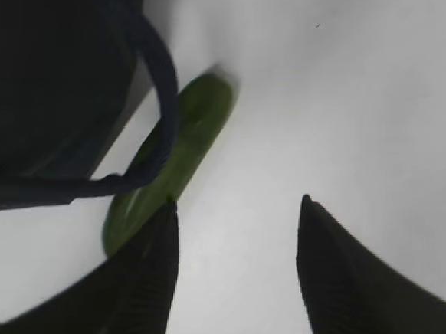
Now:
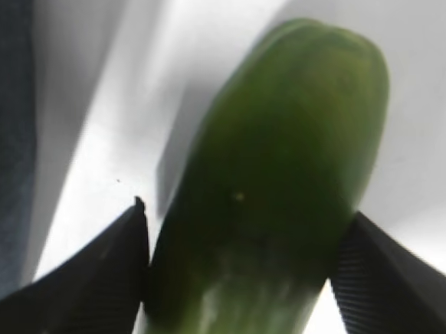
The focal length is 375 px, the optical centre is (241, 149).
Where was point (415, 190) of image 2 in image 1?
[254, 156]
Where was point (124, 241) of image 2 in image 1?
on the gripper
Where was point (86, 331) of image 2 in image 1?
on the gripper
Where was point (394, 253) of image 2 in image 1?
on the gripper
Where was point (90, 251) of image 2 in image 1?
on the gripper
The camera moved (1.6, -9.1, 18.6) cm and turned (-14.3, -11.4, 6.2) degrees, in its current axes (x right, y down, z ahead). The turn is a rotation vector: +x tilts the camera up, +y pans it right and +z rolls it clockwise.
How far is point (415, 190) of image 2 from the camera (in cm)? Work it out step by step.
Match in image 1: (254, 156)
Lens distortion: small
Corrected for the turn = (254, 156) rotated by (14.3, 11.4, -6.2) degrees = (327, 54)
Disparity in y = 54 - 190 = -136 px
Pixels from centre = 54 - 149 = -95 px
Depth = (focal length * move down - pixels from centre * move ahead) / disparity = (375 * (-9.1) - (-95) * 18.6) / (-136) = (-3412.5 - (-1767)) / (-136) = -1645.5 / (-136) = 12.1 cm
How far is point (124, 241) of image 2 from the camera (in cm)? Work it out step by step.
Match in image 1: it moves with the camera, so can't triangulate
Estimated depth ~ 9.6 cm
